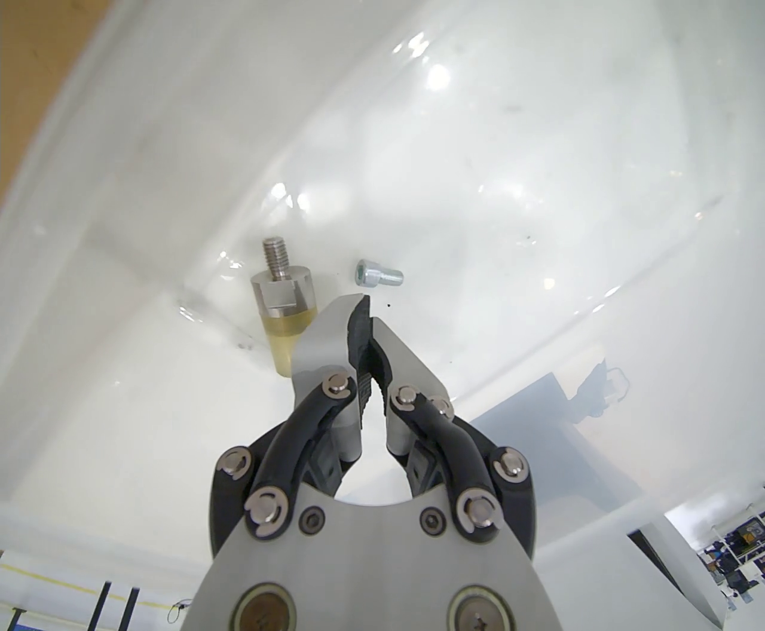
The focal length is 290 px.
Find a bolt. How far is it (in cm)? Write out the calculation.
Position in the image: (370, 275)
Opposite edges: (355, 272), (403, 278)
Apparent size = sqrt((403 - 355)^2 + (278 - 272)^2) = 48 px
Physical size ≈ 2.4 cm
Distance from the camera = focal length * physical size / apparent size = 290 * 2.4 / 48 = 14.5 cm
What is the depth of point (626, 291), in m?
0.166
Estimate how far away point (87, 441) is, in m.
0.163
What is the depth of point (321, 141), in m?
0.104
